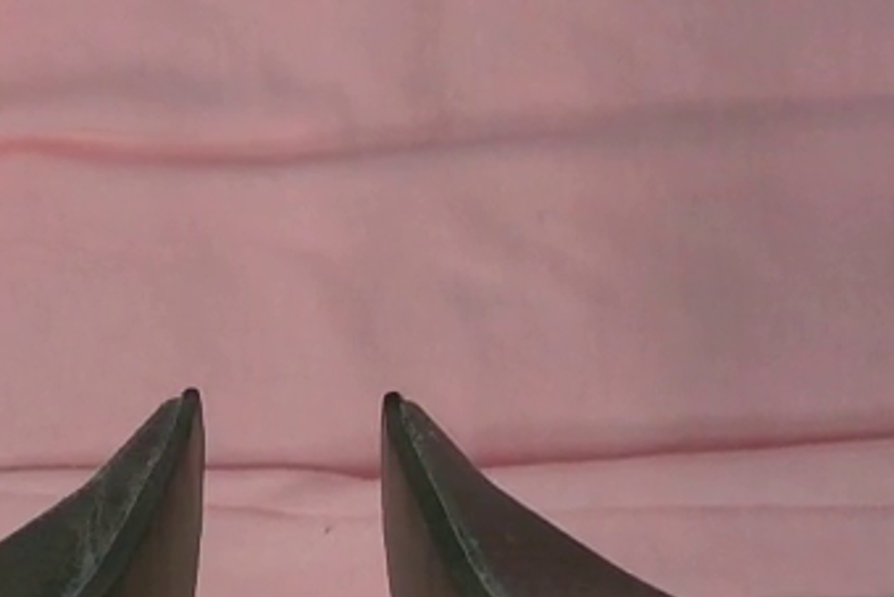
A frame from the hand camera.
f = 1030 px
Along the direction of approach, how far does the pink cloth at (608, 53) lie ahead of the tips in cm? Leave out the unit.
9.7

In this picture, the pink cloth is left of the gripper or right?
right

